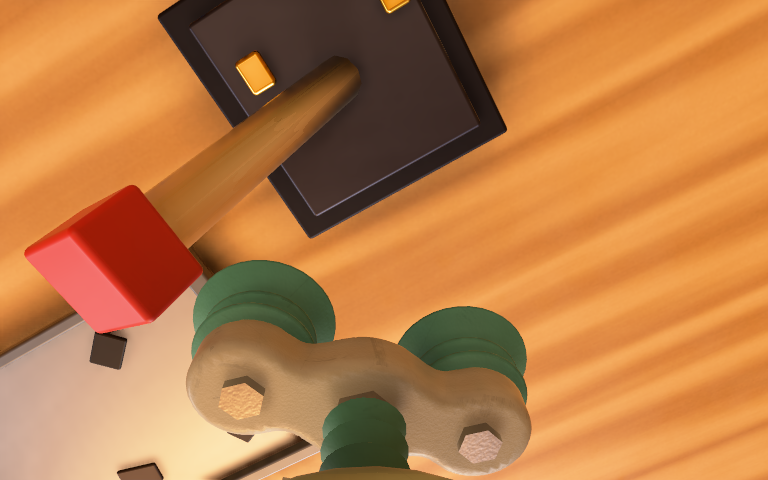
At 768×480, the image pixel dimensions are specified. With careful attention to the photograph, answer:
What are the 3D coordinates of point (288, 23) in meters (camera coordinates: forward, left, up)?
(0.229, 0.040, 0.090)

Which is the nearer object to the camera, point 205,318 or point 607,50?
point 205,318

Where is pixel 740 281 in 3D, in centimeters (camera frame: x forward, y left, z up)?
(34.6, -22.5, -2.6)

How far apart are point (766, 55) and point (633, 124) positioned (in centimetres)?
7.4

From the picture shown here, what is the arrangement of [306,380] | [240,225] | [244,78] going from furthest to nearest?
[240,225] > [244,78] > [306,380]

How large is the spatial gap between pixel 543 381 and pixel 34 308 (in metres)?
0.329

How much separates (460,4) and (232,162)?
16.3cm

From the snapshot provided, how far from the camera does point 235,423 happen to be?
108mm

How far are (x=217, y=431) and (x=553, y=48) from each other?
1.023 feet

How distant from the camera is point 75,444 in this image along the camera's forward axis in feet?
1.197

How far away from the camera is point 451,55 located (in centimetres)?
24.1

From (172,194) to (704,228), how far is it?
1.010 ft

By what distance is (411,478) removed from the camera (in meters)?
0.063

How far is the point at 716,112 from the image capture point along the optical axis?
0.990 ft

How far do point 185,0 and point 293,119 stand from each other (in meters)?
0.082

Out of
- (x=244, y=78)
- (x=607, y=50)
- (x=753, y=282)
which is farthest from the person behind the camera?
(x=753, y=282)

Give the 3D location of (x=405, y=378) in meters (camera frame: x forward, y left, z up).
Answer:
(0.105, -0.004, -0.027)

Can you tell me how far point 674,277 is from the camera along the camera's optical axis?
34.3 centimetres

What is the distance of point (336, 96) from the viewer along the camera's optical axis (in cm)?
21.9

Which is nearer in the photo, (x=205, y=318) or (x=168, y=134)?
(x=205, y=318)

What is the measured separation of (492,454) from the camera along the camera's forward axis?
0.363 ft

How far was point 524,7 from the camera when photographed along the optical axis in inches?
10.89
